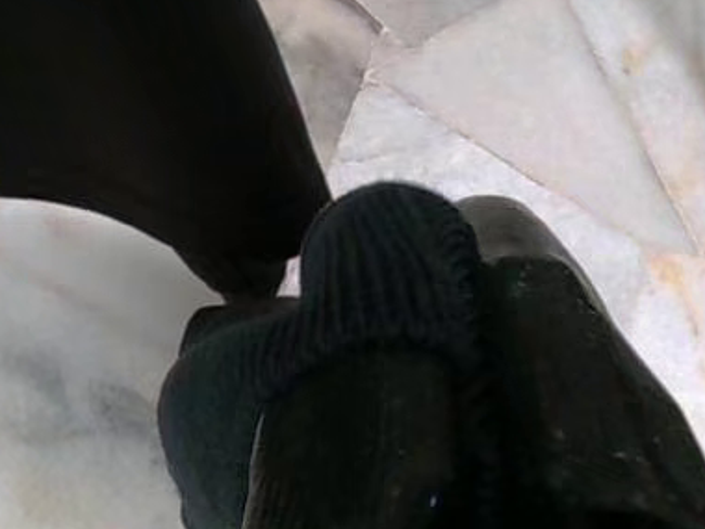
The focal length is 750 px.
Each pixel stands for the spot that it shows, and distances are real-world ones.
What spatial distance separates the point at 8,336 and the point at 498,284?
723 mm

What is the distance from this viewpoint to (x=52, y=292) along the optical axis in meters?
0.714

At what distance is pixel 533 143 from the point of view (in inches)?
30.53

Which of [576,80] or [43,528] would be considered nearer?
[43,528]

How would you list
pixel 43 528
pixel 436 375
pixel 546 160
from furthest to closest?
1. pixel 546 160
2. pixel 43 528
3. pixel 436 375

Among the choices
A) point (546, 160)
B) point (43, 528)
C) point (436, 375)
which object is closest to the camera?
point (436, 375)

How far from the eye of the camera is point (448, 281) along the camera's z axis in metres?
0.064

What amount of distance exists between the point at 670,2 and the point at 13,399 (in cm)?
79.5

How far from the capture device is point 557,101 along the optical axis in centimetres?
79.1

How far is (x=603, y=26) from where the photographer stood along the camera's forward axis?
81.7cm

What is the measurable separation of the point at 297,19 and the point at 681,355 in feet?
1.704

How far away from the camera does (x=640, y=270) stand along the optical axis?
745 millimetres

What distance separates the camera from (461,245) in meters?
0.068

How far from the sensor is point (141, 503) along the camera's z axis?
66.3 centimetres

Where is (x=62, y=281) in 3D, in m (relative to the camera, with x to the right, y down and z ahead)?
(-0.282, 0.016, 0.718)

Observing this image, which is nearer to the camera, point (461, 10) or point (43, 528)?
point (43, 528)

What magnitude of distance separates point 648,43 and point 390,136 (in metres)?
0.303

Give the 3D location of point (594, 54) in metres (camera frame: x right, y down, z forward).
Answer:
(0.259, -0.226, 0.807)

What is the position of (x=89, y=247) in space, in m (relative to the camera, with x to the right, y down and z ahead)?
(-0.258, -0.017, 0.727)

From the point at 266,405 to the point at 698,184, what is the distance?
79.8 centimetres

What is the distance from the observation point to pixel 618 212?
76.0 centimetres

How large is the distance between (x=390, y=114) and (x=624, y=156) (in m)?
0.244

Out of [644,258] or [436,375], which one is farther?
[644,258]
